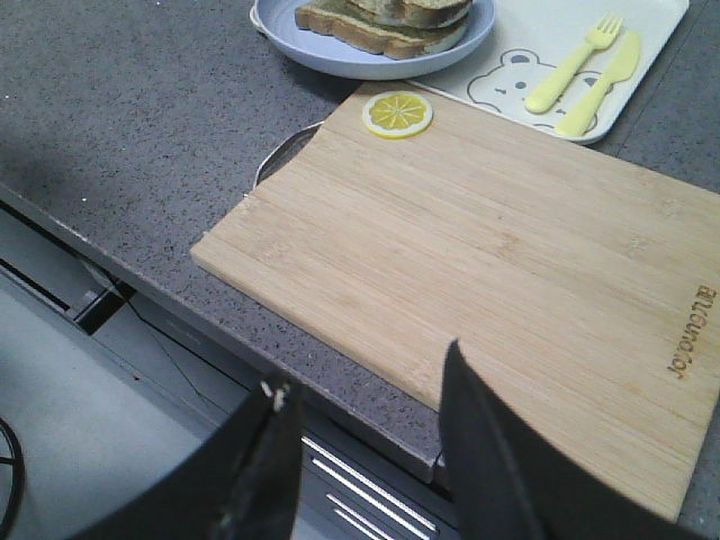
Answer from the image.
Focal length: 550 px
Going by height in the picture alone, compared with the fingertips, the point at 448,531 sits lower.
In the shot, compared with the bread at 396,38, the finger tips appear lower.
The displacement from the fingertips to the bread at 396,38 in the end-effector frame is 29 millimetres to the right, 79 millimetres up and 426 millimetres forward.
